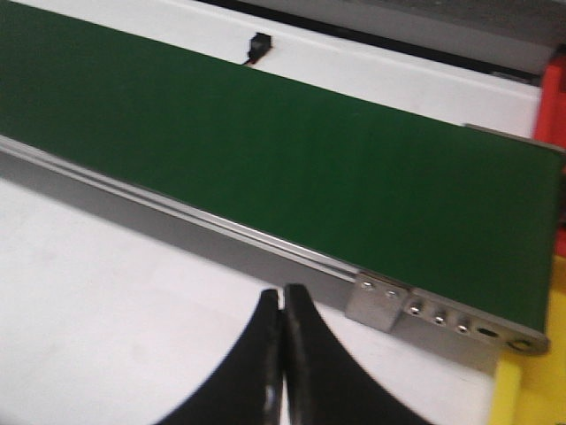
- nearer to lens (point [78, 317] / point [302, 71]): point [78, 317]
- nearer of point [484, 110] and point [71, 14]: point [484, 110]
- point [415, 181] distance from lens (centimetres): 31
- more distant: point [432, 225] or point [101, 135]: point [101, 135]
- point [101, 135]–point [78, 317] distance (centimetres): 14
